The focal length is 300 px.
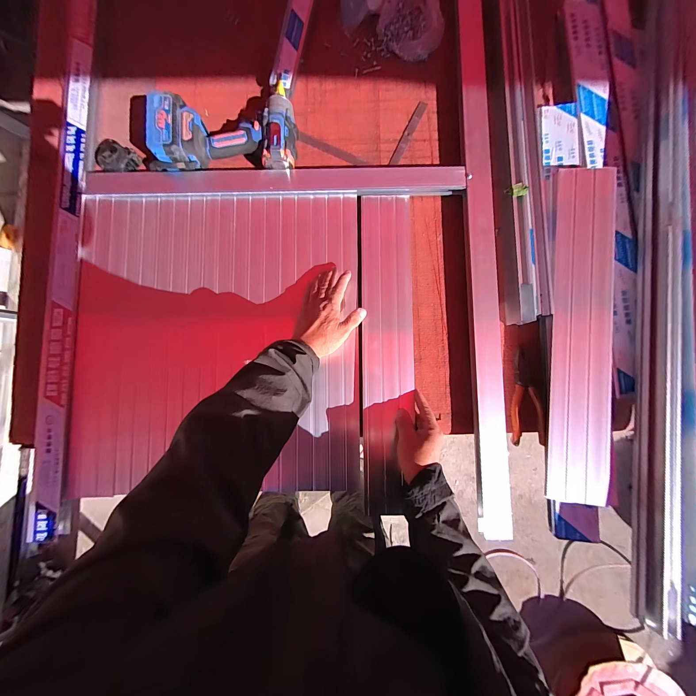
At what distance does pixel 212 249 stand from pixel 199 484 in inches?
17.41

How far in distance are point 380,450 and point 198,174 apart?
61.9 cm

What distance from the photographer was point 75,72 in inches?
21.82

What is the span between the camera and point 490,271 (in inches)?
20.56

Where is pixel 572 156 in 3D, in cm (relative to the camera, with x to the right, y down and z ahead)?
(41.5, -35.4, 54.7)

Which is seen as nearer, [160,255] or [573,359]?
[573,359]

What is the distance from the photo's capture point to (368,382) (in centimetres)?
51.8

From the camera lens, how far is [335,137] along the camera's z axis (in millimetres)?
582

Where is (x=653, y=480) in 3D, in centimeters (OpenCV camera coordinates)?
(46.0, 20.0, 44.5)

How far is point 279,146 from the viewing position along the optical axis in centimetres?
52.0

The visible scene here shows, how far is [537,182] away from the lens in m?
0.530

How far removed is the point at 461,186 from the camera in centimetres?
54.8

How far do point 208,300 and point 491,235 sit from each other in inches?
20.76

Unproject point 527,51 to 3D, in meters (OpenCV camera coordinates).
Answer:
(0.329, -0.543, 0.542)

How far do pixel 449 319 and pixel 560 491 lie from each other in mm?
333

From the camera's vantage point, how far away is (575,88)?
0.569 m

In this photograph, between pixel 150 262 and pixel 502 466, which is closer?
pixel 502 466

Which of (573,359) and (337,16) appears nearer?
(573,359)

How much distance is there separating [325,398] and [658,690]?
1.547m

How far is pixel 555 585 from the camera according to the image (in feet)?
3.787

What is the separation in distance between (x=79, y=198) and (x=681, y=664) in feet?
7.856
